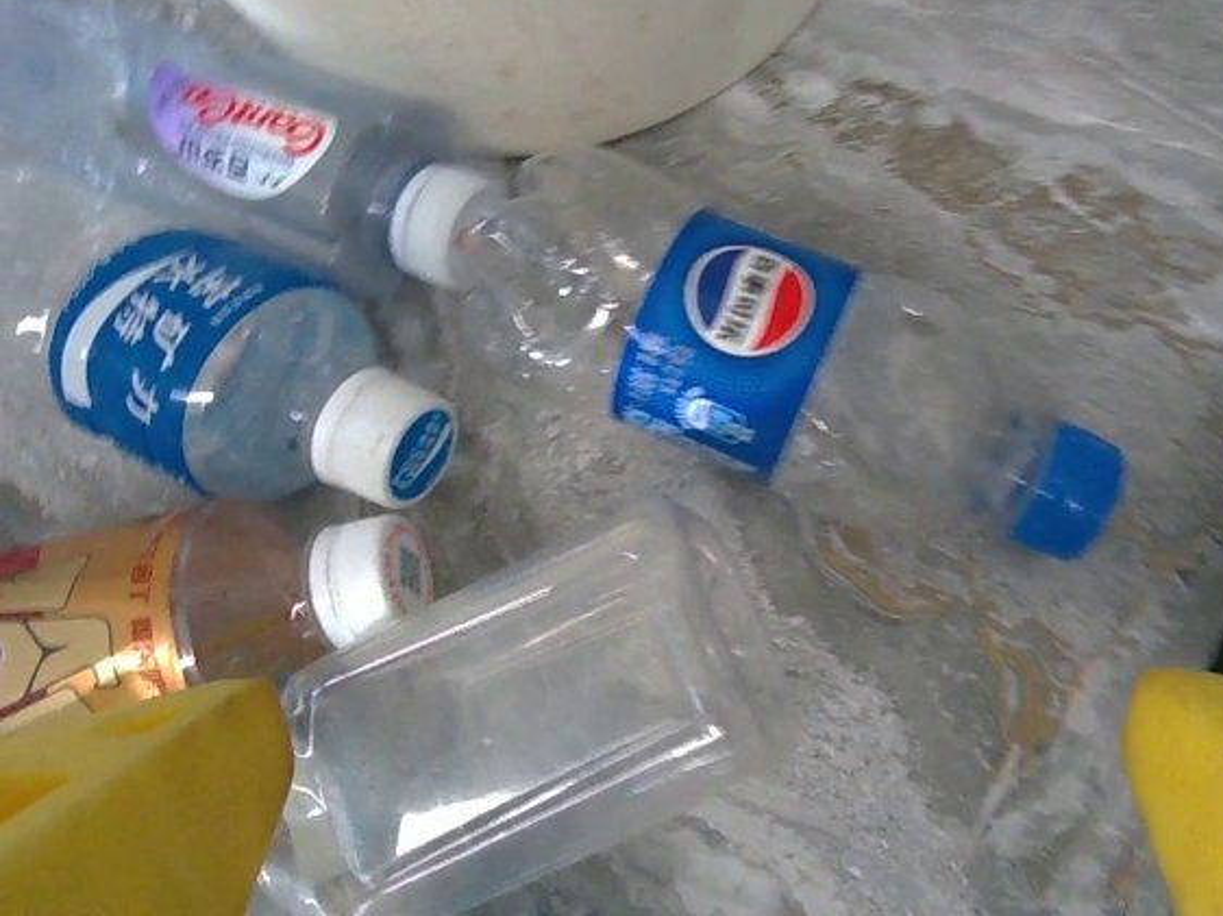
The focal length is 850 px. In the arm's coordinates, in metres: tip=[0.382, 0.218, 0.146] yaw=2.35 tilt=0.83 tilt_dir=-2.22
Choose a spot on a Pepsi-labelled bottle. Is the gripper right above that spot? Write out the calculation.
Pepsi-labelled bottle: at (834, 381)
Going straight down, the gripper lands at: (762, 724)
Gap right in the picture: about 0.017 m
Gap up in the picture: about 0.067 m
Picture right, in the arm's axes = (cos(yaw), sin(yaw)) = (cos(2.35), sin(2.35)) = (-0.703, 0.711)
Picture up, in the arm's axes = (-sin(yaw), cos(yaw)) = (-0.711, -0.703)
Move = gap right * picture right + gap up * picture up = 0.017 * (-0.703, 0.711) + 0.067 * (-0.711, -0.703) = (-0.060, -0.035) m
New position = tip + move = (0.382, 0.218) + (-0.060, -0.035) = (0.322, 0.183) m
Length of the move = sqrt((-0.060)^2 + (-0.035)^2) = 0.069 m
Lined up (within 0.02 m)? 0.069 >= 0.02, so no
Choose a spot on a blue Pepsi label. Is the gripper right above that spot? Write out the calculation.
Blue Pepsi label: at (743, 307)
Going straight down, the gripper lands at: (762, 724)
Gap right in the picture: about -0.001 m
Gap up in the picture: about 0.083 m
Picture right, in the arm's axes = (cos(yaw), sin(yaw)) = (cos(2.35), sin(2.35)) = (-0.703, 0.711)
Picture up, in the arm's axes = (-sin(yaw), cos(yaw)) = (-0.711, -0.703)
Move = gap right * picture right + gap up * picture up = -0.001 * (-0.703, 0.711) + 0.083 * (-0.711, -0.703) = (-0.058, -0.059) m
New position = tip + move = (0.382, 0.218) + (-0.058, -0.059) = (0.324, 0.159) m
Length of the move = sqrt((-0.058)^2 + (-0.059)^2) = 0.083 m
Lined up (within 0.02 m)? 0.083 >= 0.02, so no
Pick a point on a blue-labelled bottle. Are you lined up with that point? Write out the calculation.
Blue-labelled bottle: at (229, 370)
Going straight down, the gripper lands at: (762, 724)
Gap right in the picture: about -0.119 m
Gap up in the picture: about 0.077 m
Picture right, in the arm's axes = (cos(yaw), sin(yaw)) = (cos(2.35), sin(2.35)) = (-0.703, 0.711)
Picture up, in the arm's axes = (-sin(yaw), cos(yaw)) = (-0.711, -0.703)
Move = gap right * picture right + gap up * picture up = -0.119 * (-0.703, 0.711) + 0.077 * (-0.711, -0.703) = (0.029, -0.139) m
New position = tip + move = (0.382, 0.218) + (0.029, -0.139) = (0.411, 0.079) m
Length of the move = sqrt(0.029^2 + (-0.139)^2) = 0.142 m
Lined up (within 0.02 m)? 0.142 >= 0.02, so no
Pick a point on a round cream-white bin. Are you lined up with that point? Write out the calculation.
Round cream-white bin: at (569, 7)
Going straight down, the gripper lands at: (762, 724)
Gap right in the picture: about -0.041 m
Gap up in the picture: about 0.167 m
Picture right, in the arm's axes = (cos(yaw), sin(yaw)) = (cos(2.35), sin(2.35)) = (-0.703, 0.711)
Picture up, in the arm's axes = (-sin(yaw), cos(yaw)) = (-0.711, -0.703)
Move = gap right * picture right + gap up * picture up = -0.041 * (-0.703, 0.711) + 0.167 * (-0.711, -0.703) = (-0.090, -0.147) m
New position = tip + move = (0.382, 0.218) + (-0.090, -0.147) = (0.292, 0.071) m
Length of the move = sqrt((-0.090)^2 + (-0.147)^2) = 0.172 m
Lined up (within 0.02 m)? 0.172 >= 0.02, so no
